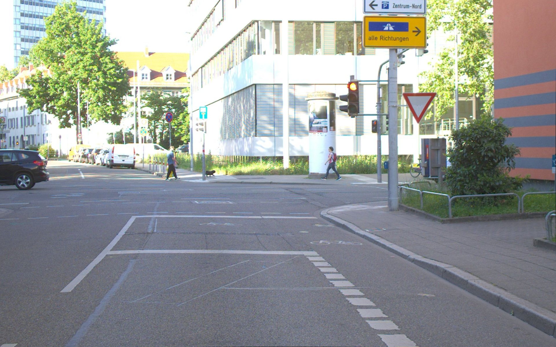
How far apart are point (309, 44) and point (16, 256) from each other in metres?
49.8

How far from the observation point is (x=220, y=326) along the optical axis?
871 cm

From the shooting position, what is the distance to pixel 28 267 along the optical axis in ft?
44.6

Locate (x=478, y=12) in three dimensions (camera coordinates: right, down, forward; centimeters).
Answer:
(899, -696, 4402)

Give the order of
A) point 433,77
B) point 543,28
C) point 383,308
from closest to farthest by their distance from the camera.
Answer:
point 383,308, point 543,28, point 433,77

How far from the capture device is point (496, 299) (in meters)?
10.3

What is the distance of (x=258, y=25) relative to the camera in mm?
60962

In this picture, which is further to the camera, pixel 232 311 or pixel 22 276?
pixel 22 276

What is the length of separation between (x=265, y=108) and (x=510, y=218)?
3978cm

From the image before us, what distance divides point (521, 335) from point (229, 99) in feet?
225

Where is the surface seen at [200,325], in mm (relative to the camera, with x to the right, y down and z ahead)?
(-664, 1350, 8676)

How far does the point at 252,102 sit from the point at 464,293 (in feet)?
173

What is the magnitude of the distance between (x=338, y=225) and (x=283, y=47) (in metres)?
38.0

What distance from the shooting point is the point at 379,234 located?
18.4m

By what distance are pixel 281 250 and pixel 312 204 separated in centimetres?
1270

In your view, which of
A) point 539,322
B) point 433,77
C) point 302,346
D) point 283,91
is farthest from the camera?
point 283,91

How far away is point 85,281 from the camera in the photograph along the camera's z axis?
11.7 metres

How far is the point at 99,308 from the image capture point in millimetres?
9582

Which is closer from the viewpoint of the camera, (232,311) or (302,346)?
(302,346)

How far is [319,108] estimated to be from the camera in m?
48.1

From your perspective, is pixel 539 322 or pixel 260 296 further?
pixel 260 296

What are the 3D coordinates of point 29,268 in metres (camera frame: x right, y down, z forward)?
(-3.33, 1.33, 13.39)

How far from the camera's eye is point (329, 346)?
7.86 metres
